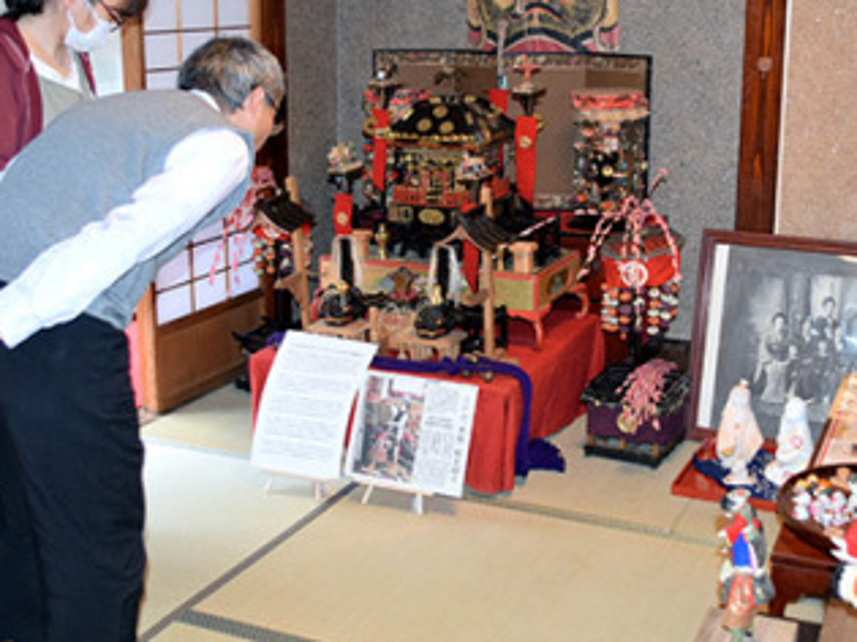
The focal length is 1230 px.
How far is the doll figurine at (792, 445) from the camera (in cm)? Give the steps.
Edge pixels: (805, 400), (779, 486)
Real size: about 28.3 cm
Size in the image = sqrt((805 - 779)^2 + (486 - 400)^2) = 90 px
Distance from the camera = focal length * real size / size in the image = 1230 * 28.3 / 90 = 386.8 cm
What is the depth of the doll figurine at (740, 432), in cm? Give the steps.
Edge pixels: (740, 380), (739, 485)
Real size: about 34.4 cm
Size in the image = sqrt((740 - 739)^2 + (485 - 380)^2) = 105 px
Distance from the camera = focal length * real size / size in the image = 1230 * 34.4 / 105 = 403.0 cm
